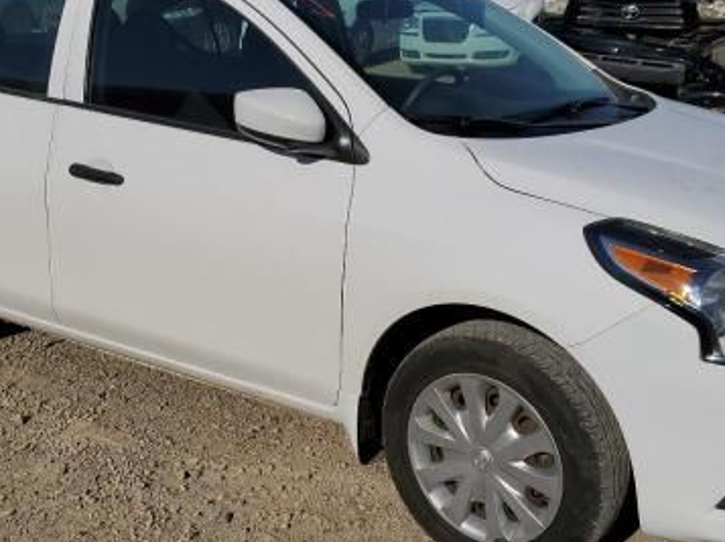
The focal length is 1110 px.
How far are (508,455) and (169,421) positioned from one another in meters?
1.57

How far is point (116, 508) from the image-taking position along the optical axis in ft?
11.6

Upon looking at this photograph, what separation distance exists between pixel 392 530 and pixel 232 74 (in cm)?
151

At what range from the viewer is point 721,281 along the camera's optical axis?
2.72 m

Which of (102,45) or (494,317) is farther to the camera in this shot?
(102,45)

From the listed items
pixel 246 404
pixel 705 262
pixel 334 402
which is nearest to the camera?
pixel 705 262

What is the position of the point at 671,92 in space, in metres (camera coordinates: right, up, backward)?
(1.81, 1.05, -6.52)

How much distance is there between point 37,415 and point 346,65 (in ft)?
6.16

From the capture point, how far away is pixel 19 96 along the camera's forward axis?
13.0 feet

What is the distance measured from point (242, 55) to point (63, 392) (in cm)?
167

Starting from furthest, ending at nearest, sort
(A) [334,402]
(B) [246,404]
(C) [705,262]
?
(B) [246,404], (A) [334,402], (C) [705,262]

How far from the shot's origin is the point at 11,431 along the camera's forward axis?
4.08 meters

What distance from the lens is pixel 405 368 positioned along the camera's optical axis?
313cm

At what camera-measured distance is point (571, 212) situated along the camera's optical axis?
113 inches

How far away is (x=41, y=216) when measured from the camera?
3.85 meters

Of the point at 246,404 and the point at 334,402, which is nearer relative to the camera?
the point at 334,402

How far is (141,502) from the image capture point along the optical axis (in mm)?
3583

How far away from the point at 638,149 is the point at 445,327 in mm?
808

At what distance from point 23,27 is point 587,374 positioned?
248 cm

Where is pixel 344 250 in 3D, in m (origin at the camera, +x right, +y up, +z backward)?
(-0.05, 0.06, -3.15)

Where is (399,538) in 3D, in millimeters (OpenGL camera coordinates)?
(110, -805, -3364)

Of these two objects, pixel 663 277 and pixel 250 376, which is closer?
pixel 663 277

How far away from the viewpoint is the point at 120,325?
376cm
